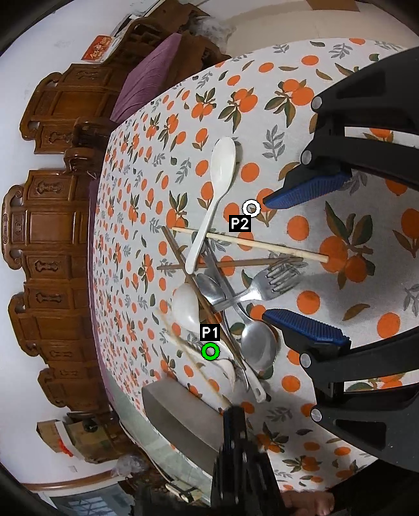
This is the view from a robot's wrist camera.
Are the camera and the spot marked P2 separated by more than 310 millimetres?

No.

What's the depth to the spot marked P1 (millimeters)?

230 millimetres.

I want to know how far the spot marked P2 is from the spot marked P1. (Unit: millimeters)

174 millimetres.

